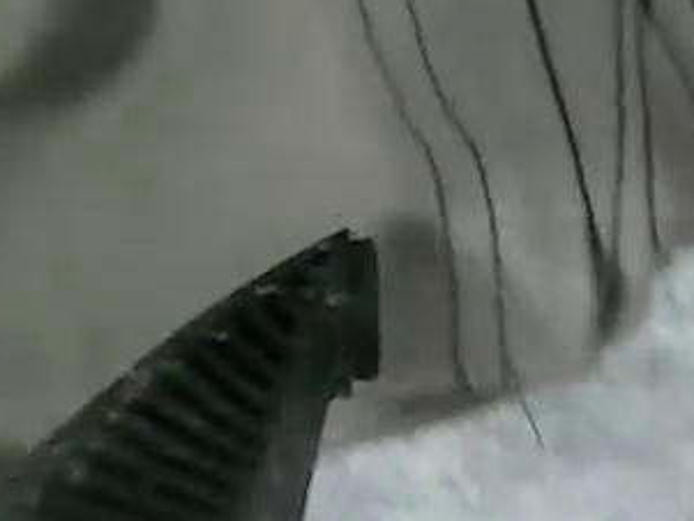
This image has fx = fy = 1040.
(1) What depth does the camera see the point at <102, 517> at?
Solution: 3.6 in from the camera.
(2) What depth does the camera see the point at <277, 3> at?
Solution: 5.2 in from the camera.
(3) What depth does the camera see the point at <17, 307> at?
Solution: 6.3 in from the camera.
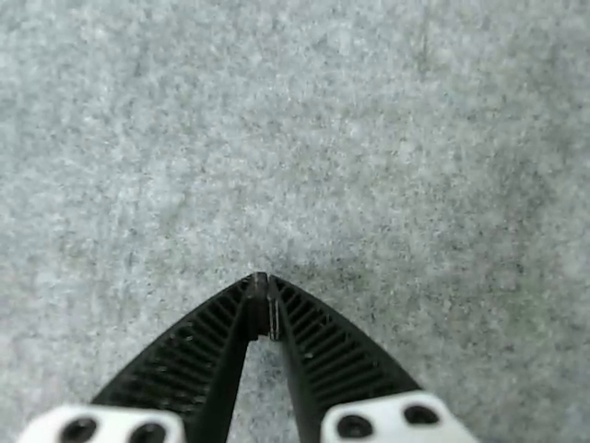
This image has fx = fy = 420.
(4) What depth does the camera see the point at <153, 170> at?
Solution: 5.4 in from the camera.
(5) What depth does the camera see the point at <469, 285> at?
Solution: 4.9 in from the camera.
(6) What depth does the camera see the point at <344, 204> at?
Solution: 5.1 in from the camera.
